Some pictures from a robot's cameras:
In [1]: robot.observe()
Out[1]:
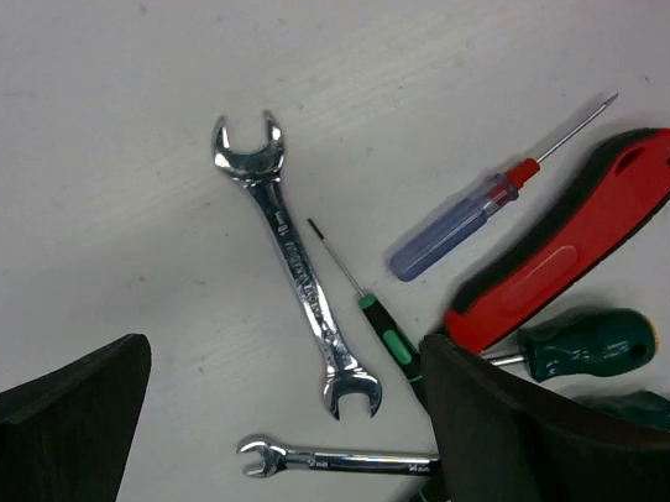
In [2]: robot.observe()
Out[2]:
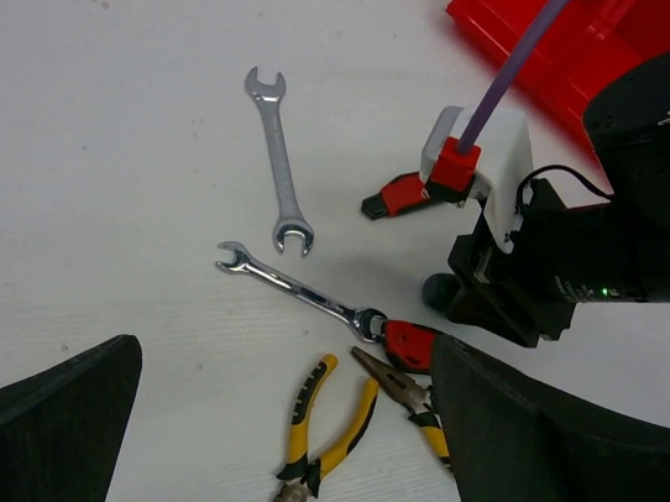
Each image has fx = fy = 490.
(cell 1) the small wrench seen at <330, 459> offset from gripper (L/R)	right: 2 cm
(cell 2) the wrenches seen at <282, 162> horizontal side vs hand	left
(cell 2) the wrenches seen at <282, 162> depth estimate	40 cm
